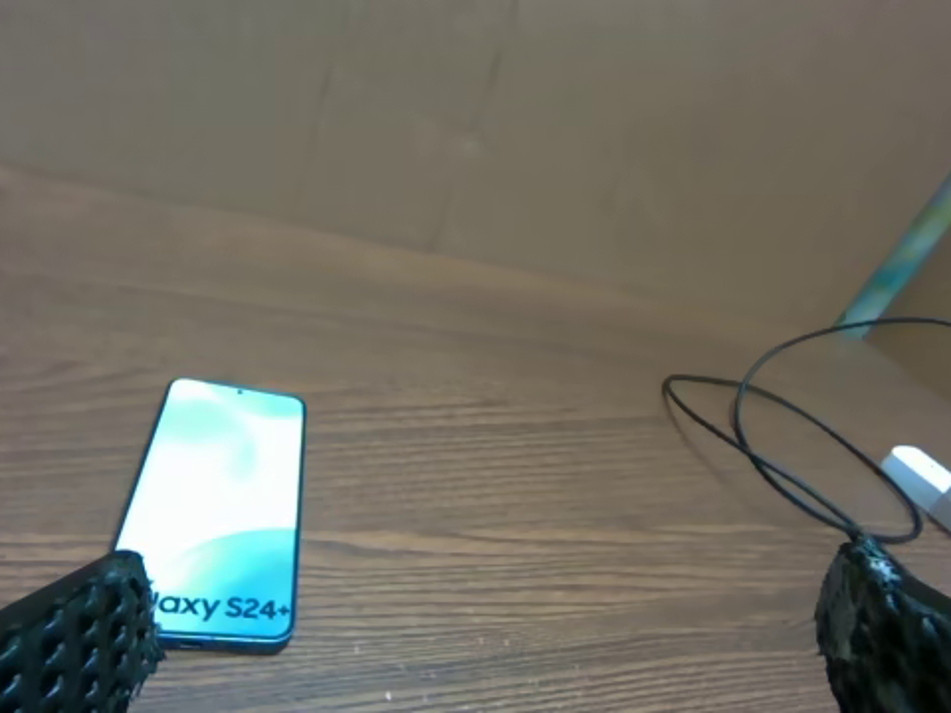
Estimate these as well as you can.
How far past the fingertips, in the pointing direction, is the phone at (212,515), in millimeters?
154 mm or so.
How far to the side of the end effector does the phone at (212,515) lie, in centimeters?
11.2 cm left, more or less.
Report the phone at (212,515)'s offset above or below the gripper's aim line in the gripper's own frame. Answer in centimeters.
Move the gripper 11.6 cm down.
